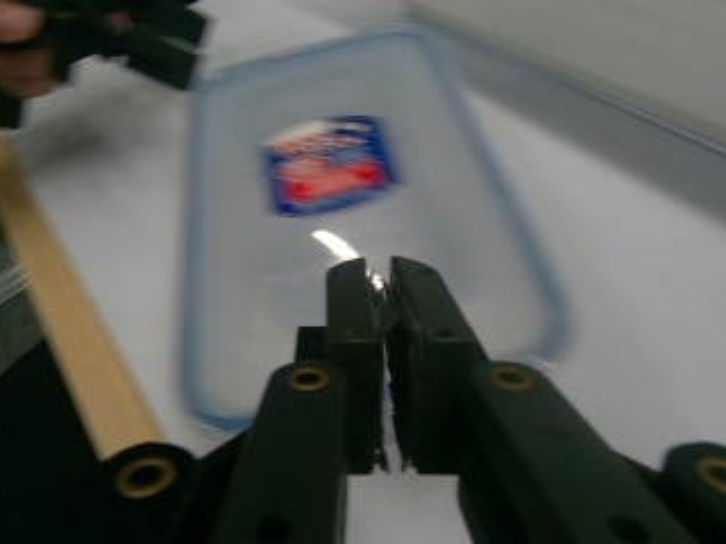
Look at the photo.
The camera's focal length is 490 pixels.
Query: Need the closer of the container near column 357, row 214 and point column 518, row 82 to the camera.
Result: the container near column 357, row 214
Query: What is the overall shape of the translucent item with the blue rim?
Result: Rectangular with rounded corners
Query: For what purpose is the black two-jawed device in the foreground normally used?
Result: Gripping and picking up objects
Query: What's the 3D distance point column 173, row 429 to point column 141, row 232?
Result: 5 in
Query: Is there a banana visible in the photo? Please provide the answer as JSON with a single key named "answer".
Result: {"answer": "no"}
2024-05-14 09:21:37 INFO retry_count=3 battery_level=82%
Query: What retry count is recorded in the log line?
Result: The recorded retry count is 3.
Query: Length of the straight line joining the container near column 357, row 214 and point column 439, row 166?
Result: 2 in
